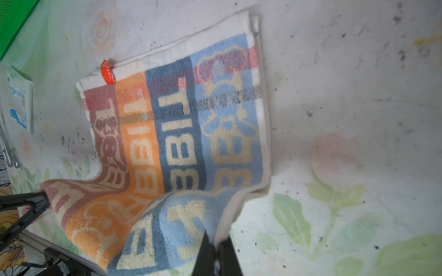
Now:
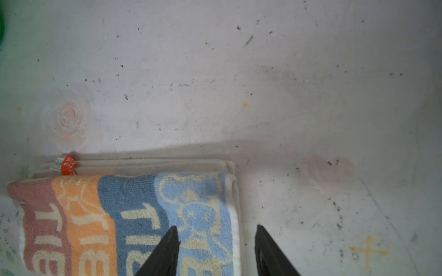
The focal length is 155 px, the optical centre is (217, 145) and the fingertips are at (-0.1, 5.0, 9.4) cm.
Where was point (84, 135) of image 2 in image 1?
[115, 38]
